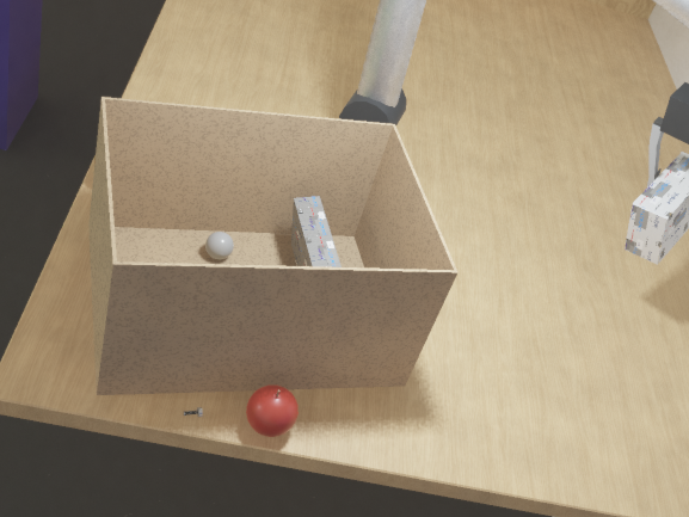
Out of the box seen at (668, 208) and the spot at (129, 429), which one is the farther away?
The farther one is the box seen at (668, 208).
Along the viewing direction, how far away is the ball seen at (219, 245)?
Its depth is about 4.3ft.
How far does the camera sit from the spot at (294, 252)?
4.5ft from the camera.
how far away is the spot at (454, 276) from the camera in this shot
Roughly 3.6ft.
If you stretched a string from the box seen at (668, 208) straight to the ball seen at (219, 245), how long would it be?
My estimate is 2.2ft.
Straight-line distance, the spot at (454, 276) to the spot at (120, 232)?
1.6ft or so.
